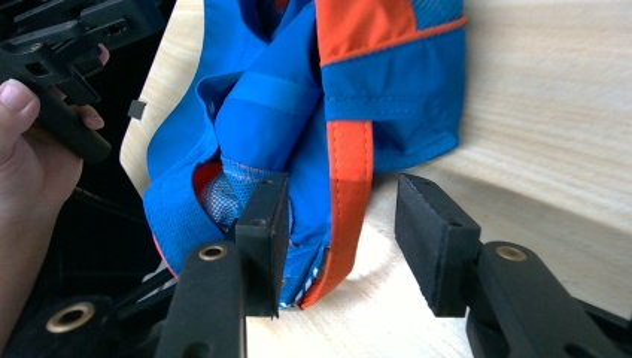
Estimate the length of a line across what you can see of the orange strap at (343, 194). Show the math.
True size ≈ 6.4 cm
Edge pixels: (329, 292), (354, 121)
Size in pixels = sqrt((354 - 329)^2 + (292 - 121)^2) = 173 px
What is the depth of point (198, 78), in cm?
26.7
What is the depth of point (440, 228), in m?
0.071
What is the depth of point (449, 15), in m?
0.106
